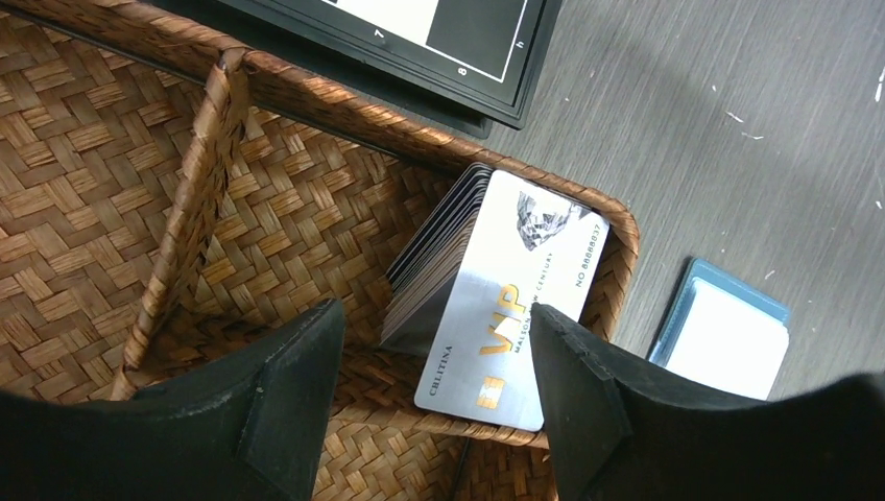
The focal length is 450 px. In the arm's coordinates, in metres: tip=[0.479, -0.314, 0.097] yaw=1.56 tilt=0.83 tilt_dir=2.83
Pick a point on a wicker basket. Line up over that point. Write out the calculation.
Wicker basket: pixel (209, 135)
Spot straight below the gripper: (404, 287)
Gap right in the image ≈ -0.064 m
Gap up in the image ≈ 0.051 m
Image right, in the arm's axes = (cos(yaw), sin(yaw)) = (cos(1.56), sin(1.56)) = (0.011, 1.000)
Image up, in the arm's axes = (-sin(yaw), cos(yaw)) = (-1.000, 0.011)
Move = gap right × image right + gap up × image up = -0.064 × (0.011, 1.000) + 0.051 × (-1.000, 0.011) = (-0.052, -0.063) m
Target = tip + move = (0.479, -0.314) + (-0.052, -0.063) = (0.427, -0.377) m
Distance to move = √((-0.052)² + (-0.063)²) = 0.082 m
Lined up before moving (within 0.02 m)? 0.082 ≥ 0.02, so no
